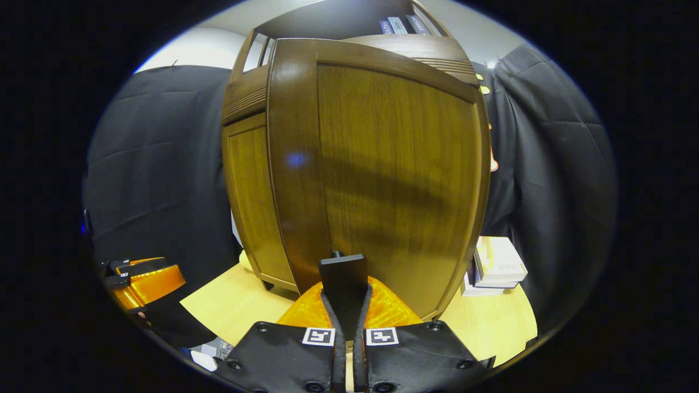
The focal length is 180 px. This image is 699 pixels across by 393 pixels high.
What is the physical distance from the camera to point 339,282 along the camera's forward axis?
3.92 inches

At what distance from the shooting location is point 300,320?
67 millimetres

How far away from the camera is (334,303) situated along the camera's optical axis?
0.098 meters

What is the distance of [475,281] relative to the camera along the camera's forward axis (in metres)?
0.093

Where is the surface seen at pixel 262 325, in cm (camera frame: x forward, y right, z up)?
(5.2, -3.8, -6.4)

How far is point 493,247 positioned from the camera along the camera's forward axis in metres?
0.109

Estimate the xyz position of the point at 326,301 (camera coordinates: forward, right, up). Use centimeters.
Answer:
(8.8, -1.3, -7.0)

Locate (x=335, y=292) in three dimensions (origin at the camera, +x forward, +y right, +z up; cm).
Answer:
(9.9, -0.9, -6.9)

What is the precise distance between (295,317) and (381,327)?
0.044 m

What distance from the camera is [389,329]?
55mm

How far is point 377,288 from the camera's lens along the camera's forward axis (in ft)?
0.342

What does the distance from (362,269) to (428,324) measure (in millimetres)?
55

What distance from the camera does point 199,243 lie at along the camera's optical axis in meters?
0.274

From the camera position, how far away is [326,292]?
3.88 inches
